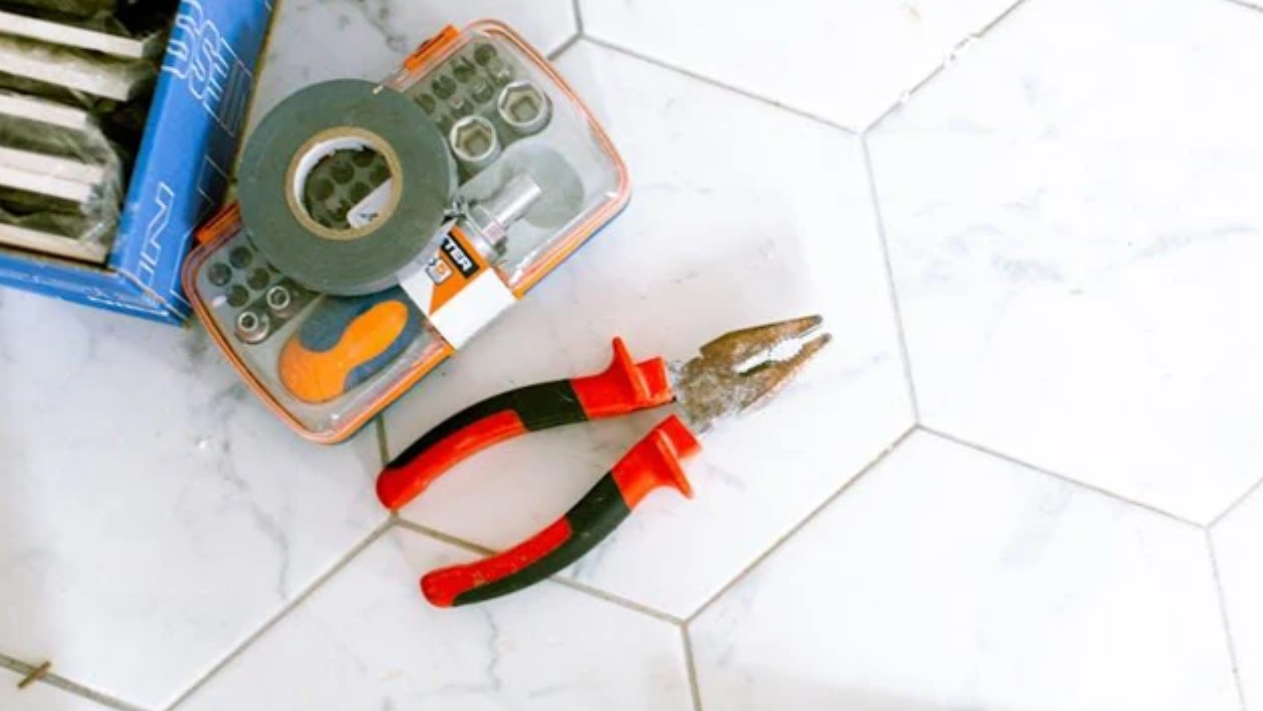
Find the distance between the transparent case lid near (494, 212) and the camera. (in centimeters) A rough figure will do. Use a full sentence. Looking through the camera, the transparent case lid near (494, 212) is about 89 cm away.
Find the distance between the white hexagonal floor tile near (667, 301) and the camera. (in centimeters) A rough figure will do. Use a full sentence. Looking through the camera, the white hexagonal floor tile near (667, 301) is about 93 cm away.
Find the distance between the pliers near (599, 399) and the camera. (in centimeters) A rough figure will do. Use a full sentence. Looking through the camera, the pliers near (599, 399) is about 89 cm away.
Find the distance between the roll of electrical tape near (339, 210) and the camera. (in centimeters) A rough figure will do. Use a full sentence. Looking through the camera, the roll of electrical tape near (339, 210) is about 88 cm away.
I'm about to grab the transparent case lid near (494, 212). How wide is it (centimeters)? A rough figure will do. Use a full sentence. A gripper closing on the transparent case lid near (494, 212) needs an opening of about 8 cm.
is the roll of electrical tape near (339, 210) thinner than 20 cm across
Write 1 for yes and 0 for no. 1
